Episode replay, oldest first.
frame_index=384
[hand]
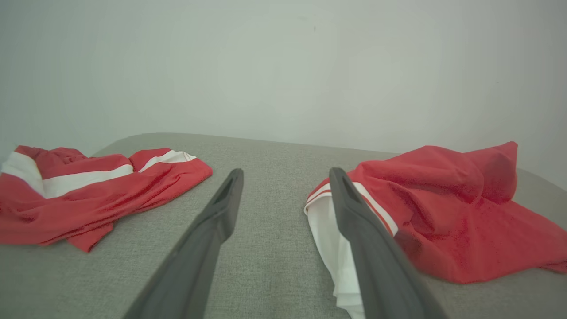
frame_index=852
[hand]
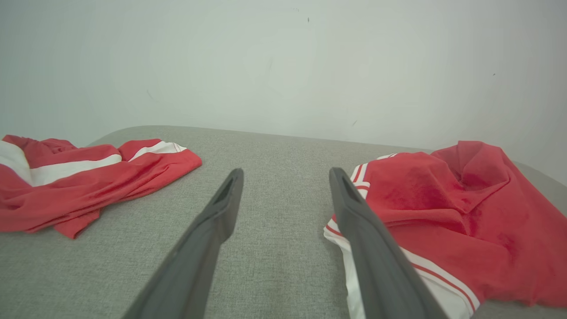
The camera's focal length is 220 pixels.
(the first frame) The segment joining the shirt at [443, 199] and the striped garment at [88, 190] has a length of 16 inches.
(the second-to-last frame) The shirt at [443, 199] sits 10 inches from the camera.
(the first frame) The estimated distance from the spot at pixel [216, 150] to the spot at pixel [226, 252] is 9 inches.
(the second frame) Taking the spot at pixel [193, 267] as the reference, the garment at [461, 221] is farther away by 7 inches.
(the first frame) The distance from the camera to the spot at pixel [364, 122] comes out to 25 inches.
